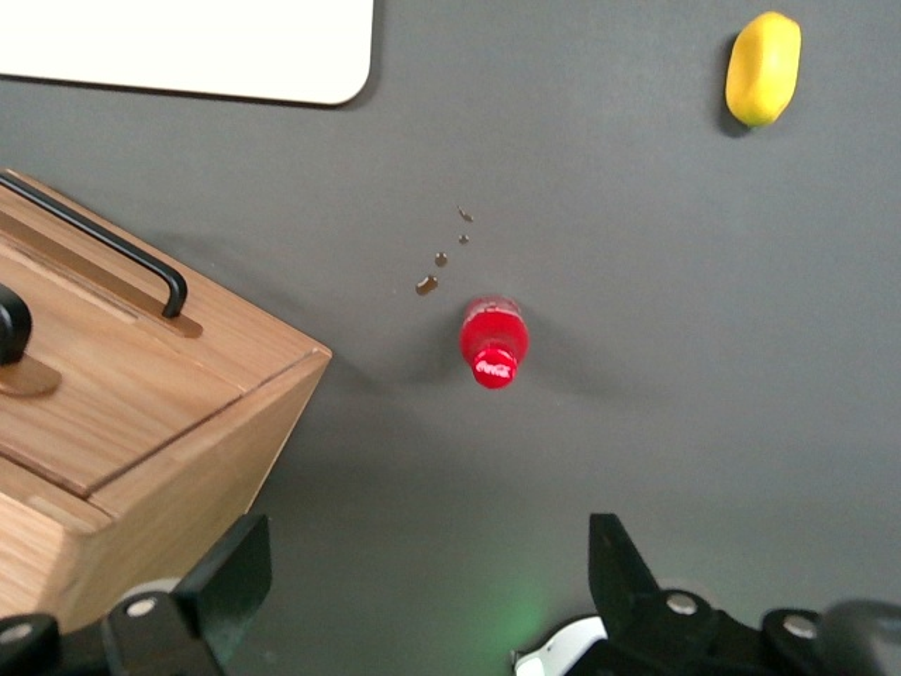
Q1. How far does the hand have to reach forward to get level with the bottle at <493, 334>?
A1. 222 mm

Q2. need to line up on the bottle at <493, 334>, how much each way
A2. Right 33 mm; up 28 mm

